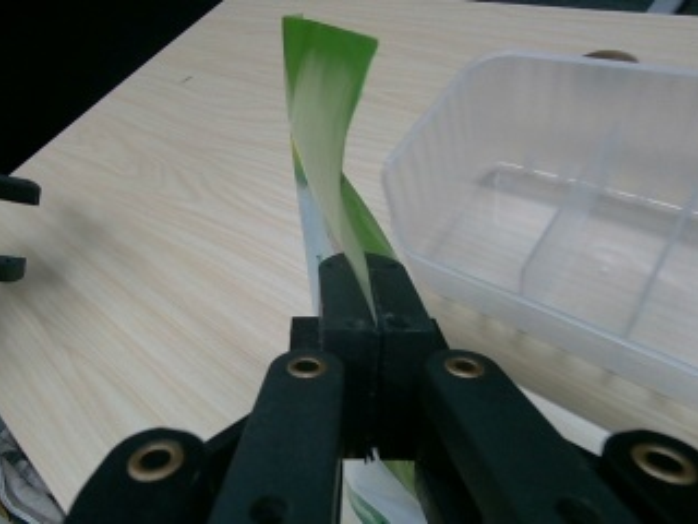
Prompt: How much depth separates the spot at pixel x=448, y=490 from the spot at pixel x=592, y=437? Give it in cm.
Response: 18.3 cm

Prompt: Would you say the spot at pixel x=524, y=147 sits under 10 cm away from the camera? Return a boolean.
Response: false

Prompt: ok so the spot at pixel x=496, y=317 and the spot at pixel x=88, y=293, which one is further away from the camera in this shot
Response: the spot at pixel x=88, y=293

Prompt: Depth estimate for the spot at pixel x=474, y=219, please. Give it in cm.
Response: 35.1 cm

